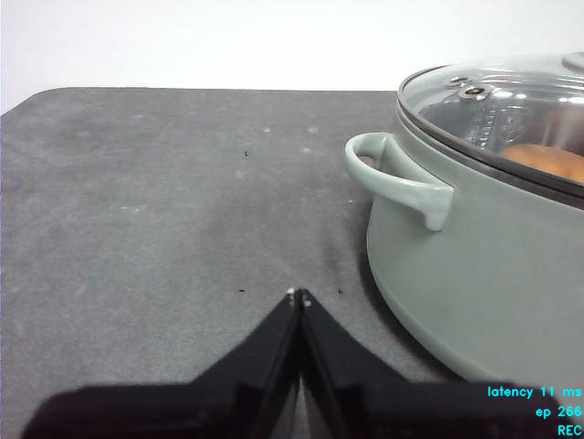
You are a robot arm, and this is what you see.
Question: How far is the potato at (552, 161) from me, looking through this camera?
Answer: 27.2 cm

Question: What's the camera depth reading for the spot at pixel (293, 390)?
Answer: 11.2 cm

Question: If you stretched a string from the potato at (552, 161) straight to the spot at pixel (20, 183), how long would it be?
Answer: 47.0 cm

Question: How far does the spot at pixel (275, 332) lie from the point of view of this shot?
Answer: 10.0 cm

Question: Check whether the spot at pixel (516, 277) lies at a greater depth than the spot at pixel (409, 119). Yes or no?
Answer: no

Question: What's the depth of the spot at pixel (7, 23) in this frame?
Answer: 64.1 cm

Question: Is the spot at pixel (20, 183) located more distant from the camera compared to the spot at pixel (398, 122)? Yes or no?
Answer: yes

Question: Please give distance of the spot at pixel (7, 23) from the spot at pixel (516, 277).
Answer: 78.8 cm

